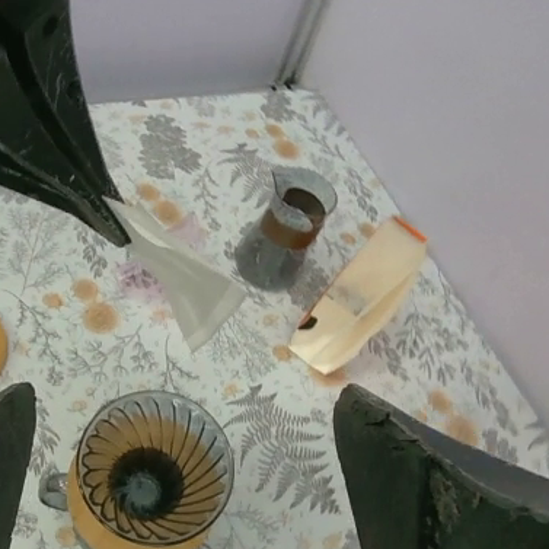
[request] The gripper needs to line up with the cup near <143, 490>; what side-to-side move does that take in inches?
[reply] 1.4 inches to the left.
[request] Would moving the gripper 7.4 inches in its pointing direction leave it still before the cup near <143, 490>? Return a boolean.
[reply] False
